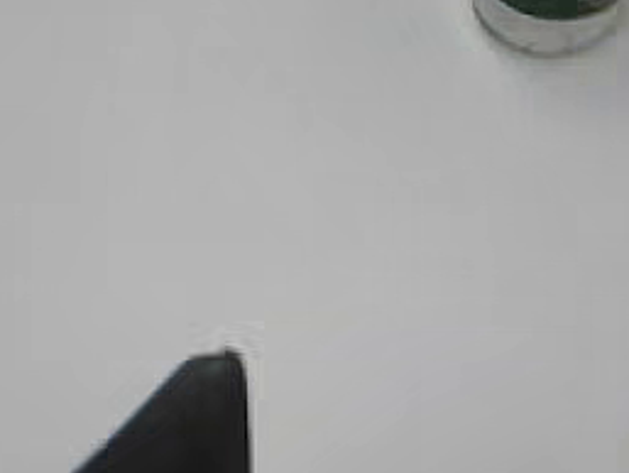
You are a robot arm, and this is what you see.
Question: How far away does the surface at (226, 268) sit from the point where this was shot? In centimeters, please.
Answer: It's 39.6 cm away.

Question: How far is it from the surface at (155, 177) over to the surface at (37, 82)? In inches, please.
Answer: Straight line: 2.3 in.

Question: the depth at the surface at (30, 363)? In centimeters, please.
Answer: 38.4 cm.

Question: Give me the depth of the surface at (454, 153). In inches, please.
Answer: The depth is 16.2 in.

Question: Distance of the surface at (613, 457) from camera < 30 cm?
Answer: No.

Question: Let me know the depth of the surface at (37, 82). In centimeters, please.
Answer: 43.2 cm from the camera.

